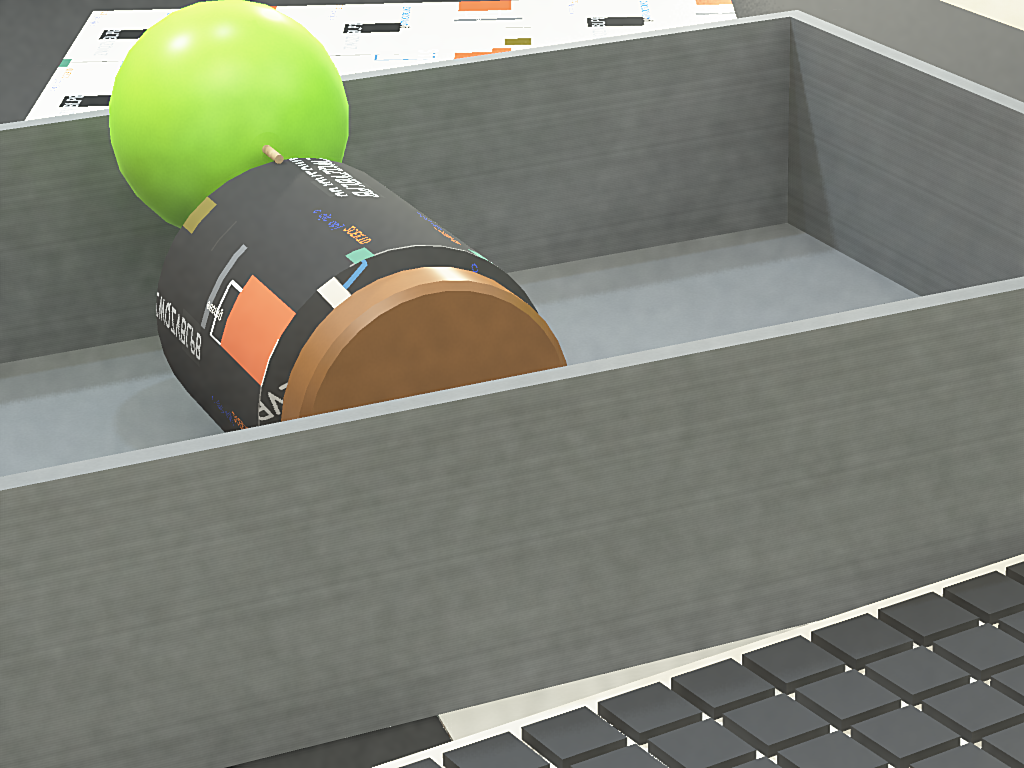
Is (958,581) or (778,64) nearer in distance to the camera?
(958,581)

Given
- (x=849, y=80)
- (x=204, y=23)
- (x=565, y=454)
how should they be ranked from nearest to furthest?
(x=565, y=454), (x=204, y=23), (x=849, y=80)

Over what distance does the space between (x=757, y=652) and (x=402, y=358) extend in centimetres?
11.4

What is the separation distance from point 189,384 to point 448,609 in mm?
145

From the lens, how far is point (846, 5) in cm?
117.8

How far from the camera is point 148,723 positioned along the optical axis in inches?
21.58

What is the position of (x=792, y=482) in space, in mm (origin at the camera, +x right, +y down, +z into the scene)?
(65, 23, 599)

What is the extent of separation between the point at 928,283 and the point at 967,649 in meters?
0.259

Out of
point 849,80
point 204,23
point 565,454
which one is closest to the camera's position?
point 565,454

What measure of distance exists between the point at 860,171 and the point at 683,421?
273 mm

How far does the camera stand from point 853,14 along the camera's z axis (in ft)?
3.813

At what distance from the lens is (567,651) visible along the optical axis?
588mm

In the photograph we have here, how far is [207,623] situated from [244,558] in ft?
0.053

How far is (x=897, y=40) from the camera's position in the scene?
111.8 centimetres

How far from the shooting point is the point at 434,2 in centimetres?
120.3

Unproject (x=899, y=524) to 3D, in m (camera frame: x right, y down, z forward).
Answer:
(0.093, 0.034, 0.616)

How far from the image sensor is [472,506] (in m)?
0.564

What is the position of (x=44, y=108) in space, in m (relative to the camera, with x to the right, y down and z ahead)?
(-0.191, -0.112, 1.053)

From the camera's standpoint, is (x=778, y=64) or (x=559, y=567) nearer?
(x=559, y=567)

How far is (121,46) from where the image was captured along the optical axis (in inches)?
44.99

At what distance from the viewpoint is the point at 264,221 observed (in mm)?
663

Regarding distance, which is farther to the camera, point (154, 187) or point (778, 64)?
point (778, 64)

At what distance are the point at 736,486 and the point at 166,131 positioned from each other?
0.664ft
